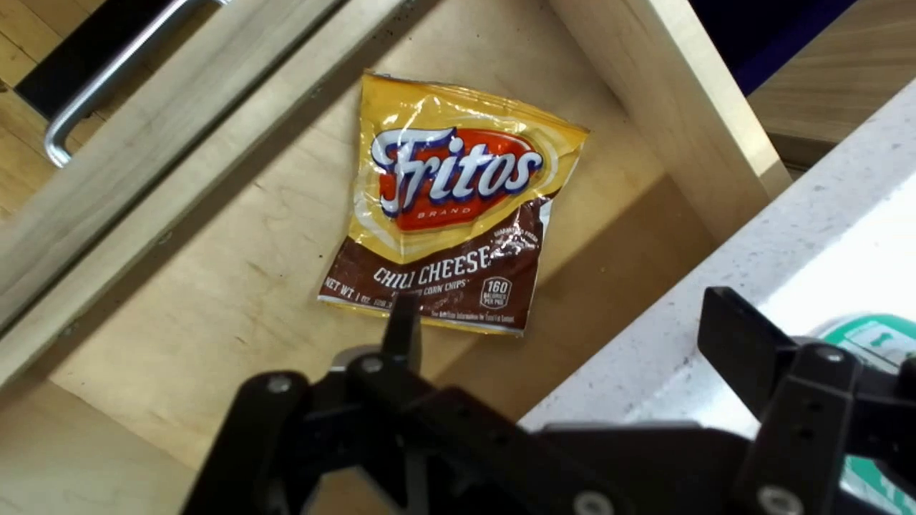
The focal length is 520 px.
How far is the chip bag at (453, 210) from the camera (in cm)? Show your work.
Physical span: about 13.5 cm
Edge pixels: (431, 323), (477, 92)
Span in the image = sqrt((477 - 431)^2 + (323 - 92)^2) = 236 px
Distance = focal length * physical span / span in the image = 520 * 13.5 / 236 = 29.7 cm
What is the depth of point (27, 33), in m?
0.81
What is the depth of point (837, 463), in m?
0.08
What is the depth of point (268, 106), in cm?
19.2
